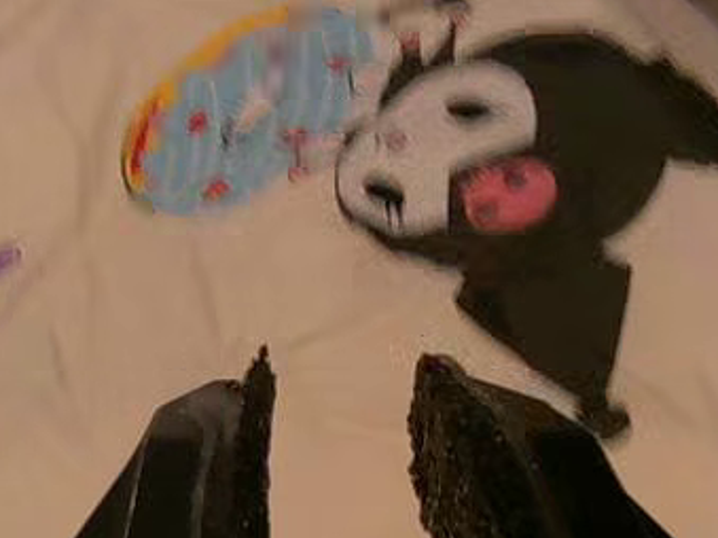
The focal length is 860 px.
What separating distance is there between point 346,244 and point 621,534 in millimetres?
256

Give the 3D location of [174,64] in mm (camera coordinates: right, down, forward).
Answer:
(-88, -96, 404)

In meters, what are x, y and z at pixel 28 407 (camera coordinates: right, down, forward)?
(-0.123, 0.051, 0.304)

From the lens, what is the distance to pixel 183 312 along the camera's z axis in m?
0.321

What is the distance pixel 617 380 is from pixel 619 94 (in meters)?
0.120

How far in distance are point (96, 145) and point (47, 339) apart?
0.103 metres

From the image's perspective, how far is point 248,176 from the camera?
13.96 inches

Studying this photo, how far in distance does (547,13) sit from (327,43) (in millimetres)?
92

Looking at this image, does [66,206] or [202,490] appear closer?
[202,490]

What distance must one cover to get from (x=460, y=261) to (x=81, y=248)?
0.508 feet

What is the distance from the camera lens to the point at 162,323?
0.319 meters

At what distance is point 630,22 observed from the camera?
0.357m

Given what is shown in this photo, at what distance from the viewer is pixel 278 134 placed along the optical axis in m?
0.365

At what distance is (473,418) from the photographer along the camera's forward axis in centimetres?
9.2

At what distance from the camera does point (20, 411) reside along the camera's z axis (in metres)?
0.303

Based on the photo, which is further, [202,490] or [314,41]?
[314,41]

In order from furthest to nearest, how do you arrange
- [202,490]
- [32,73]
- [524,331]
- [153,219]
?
[32,73] > [153,219] > [524,331] > [202,490]

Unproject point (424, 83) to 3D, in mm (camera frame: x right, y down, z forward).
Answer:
(25, -75, 361)

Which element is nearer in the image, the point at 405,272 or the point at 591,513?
the point at 591,513

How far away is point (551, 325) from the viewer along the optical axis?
0.290 meters

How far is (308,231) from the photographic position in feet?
1.089

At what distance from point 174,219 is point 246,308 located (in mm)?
59

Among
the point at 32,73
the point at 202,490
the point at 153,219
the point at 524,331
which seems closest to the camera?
the point at 202,490
